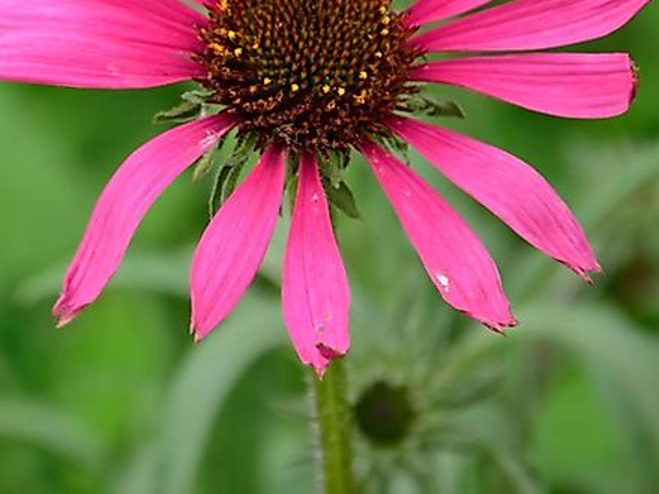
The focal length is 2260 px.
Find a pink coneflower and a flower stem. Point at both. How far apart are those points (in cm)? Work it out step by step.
Pink coneflower: pixel (311, 32), depth ≈ 31.3 cm
Flower stem: pixel (334, 430), depth ≈ 28.6 cm
Difference in the image plane ≈ 5.1 cm
Depth difference = 31.3 - 28.6 = 2.7 cm
Straight-line distance = √(difference in the image plane² + depth difference²) = √(5.1² + 2.7²) = 5.8 cm
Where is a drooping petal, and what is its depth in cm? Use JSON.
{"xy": [62, 44], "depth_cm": 28.5}
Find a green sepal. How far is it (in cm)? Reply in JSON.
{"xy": [230, 173], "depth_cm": 28.5}
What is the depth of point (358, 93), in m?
0.305
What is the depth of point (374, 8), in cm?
31.7
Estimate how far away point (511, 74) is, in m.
0.296
